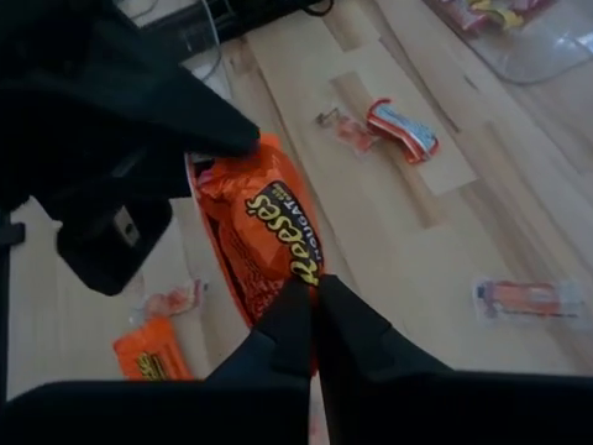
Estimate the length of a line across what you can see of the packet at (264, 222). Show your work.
True span ≈ 3.1 cm
Edge pixels: (211, 244), (311, 204)
Span in pixels = √((311 − 211)² + (244 − 204)²) = 108 px
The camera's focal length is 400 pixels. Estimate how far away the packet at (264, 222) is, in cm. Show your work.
Distance = focal length × true span ÷ span in pixels = 400 × 3.1 ÷ 108 = 11.5 cm
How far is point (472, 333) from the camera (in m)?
0.30
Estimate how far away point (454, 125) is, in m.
0.38
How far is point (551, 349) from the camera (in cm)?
28.2
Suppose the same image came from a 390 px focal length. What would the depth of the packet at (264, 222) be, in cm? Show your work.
Distance = focal length × true span ÷ span in pixels = 390 × 3.1 ÷ 108 = 11.2 cm
